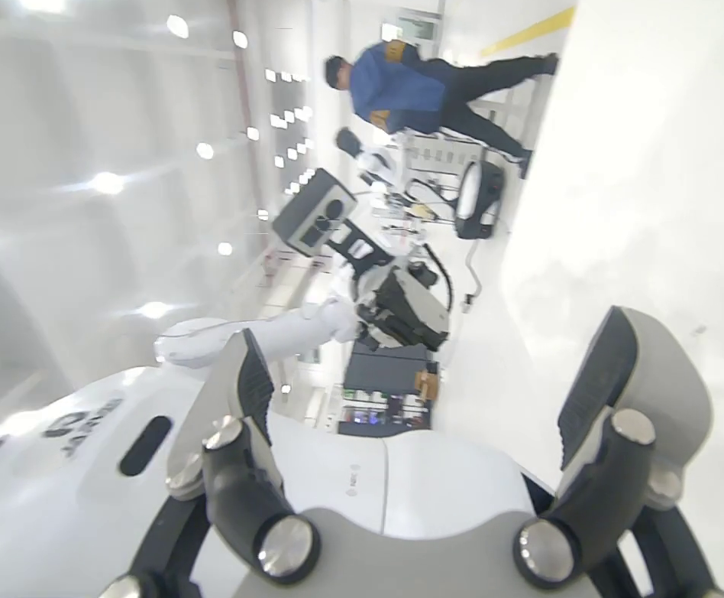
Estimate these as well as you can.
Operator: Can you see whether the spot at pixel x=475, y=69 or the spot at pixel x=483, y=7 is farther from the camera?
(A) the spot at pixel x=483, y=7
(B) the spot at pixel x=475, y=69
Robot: (A) the spot at pixel x=483, y=7
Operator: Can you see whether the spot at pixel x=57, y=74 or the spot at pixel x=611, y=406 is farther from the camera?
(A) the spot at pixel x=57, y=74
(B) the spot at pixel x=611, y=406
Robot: (A) the spot at pixel x=57, y=74
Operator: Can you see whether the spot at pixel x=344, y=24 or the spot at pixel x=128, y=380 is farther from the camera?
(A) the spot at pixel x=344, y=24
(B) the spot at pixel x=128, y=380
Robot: (A) the spot at pixel x=344, y=24
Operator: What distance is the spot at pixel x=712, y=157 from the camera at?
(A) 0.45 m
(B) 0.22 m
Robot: (B) 0.22 m
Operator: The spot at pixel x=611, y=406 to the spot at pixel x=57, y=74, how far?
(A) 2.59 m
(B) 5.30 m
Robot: (B) 5.30 m
